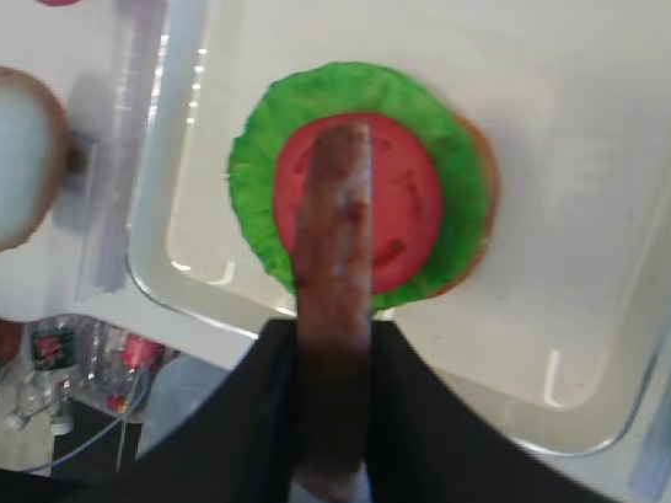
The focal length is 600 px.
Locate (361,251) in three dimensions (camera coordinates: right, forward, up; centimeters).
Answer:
(0.5, 10.4, 0.0)

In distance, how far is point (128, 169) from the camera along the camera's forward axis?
1.076 feet

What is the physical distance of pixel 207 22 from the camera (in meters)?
0.299

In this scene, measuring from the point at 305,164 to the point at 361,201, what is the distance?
168mm

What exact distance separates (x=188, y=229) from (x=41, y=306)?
11.3 cm

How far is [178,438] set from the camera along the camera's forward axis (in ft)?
0.253

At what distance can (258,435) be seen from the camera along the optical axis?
77 mm

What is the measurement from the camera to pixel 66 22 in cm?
32.0

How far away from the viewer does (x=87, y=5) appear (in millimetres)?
315

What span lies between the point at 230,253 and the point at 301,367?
22.5cm

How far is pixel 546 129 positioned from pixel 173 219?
0.643 ft

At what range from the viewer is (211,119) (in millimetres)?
310

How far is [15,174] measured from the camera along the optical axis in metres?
0.291

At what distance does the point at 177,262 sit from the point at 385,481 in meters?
0.261

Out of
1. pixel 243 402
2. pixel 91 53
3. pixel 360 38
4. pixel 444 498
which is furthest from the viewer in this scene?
pixel 91 53

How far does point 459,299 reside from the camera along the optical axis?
300mm

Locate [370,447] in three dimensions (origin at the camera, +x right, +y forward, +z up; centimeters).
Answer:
(0.6, 10.8, -3.5)

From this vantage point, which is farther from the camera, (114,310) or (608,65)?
(114,310)

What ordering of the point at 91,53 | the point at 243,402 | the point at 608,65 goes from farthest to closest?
the point at 91,53
the point at 608,65
the point at 243,402

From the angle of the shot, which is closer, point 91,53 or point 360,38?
point 360,38

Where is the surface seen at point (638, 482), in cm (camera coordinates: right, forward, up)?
(14.6, 29.6, -11.1)
